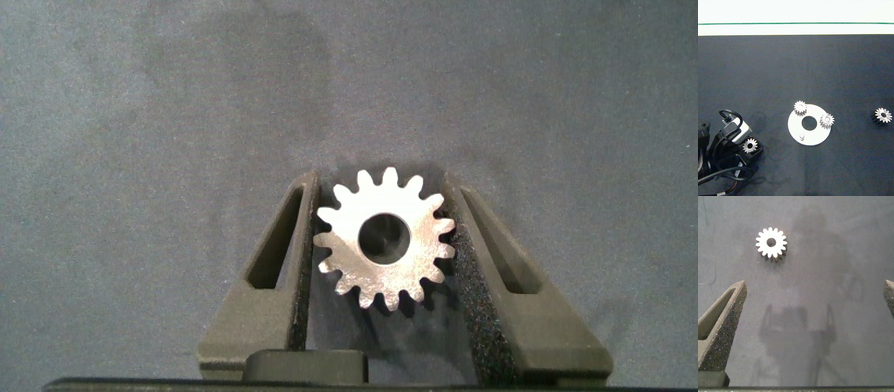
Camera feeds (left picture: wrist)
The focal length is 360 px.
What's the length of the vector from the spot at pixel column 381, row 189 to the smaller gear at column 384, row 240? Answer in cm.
2.9 cm.
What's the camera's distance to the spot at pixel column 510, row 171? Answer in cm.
13.1 cm.
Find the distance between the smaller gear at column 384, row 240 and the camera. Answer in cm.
12.7 cm.
